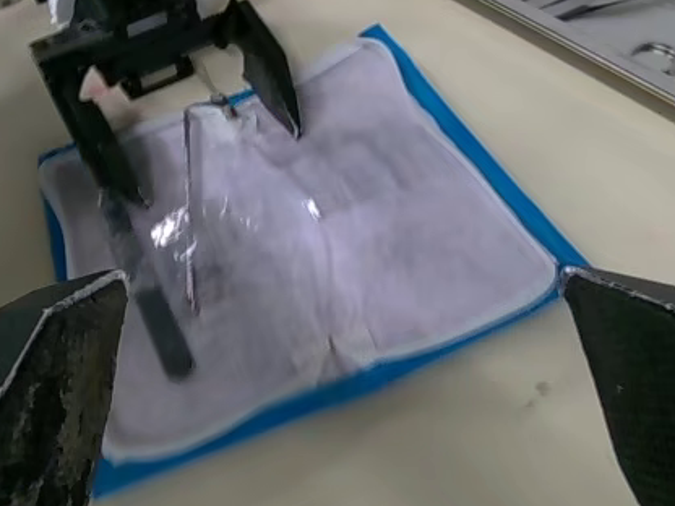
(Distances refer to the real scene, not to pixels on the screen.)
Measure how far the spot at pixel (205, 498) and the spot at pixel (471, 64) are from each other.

235 millimeters

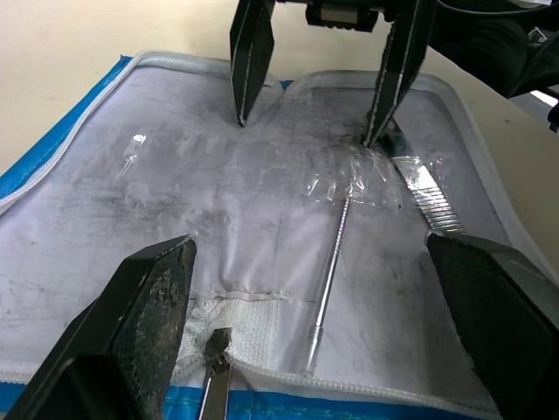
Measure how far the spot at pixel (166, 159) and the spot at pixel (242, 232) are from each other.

45 millimeters

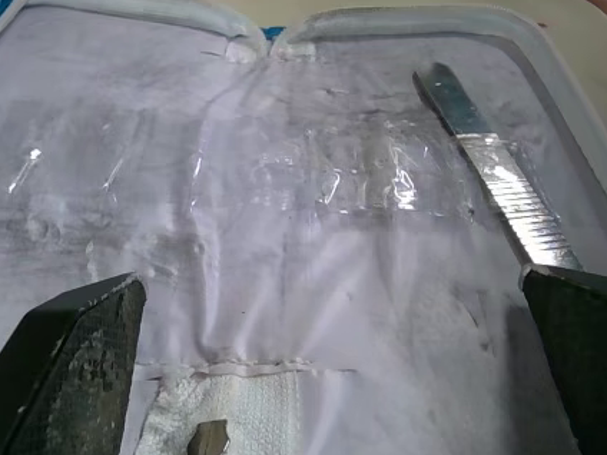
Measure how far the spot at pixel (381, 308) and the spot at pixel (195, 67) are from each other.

91 millimeters

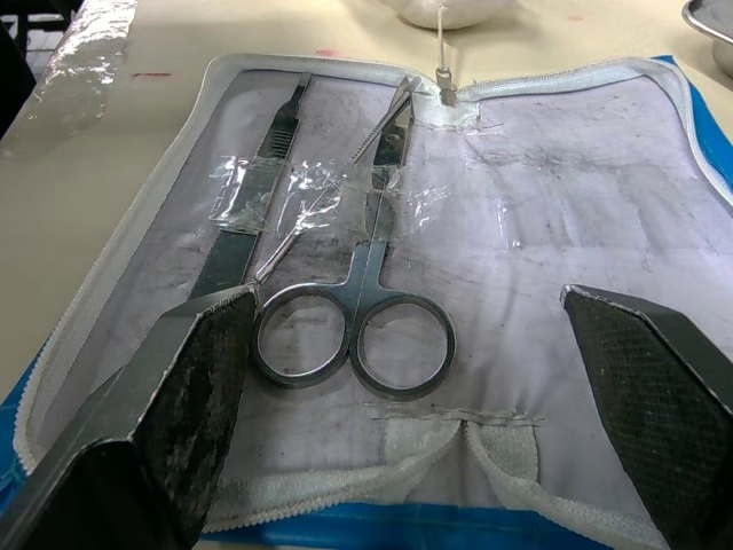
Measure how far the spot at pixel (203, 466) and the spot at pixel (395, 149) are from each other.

107 millimeters

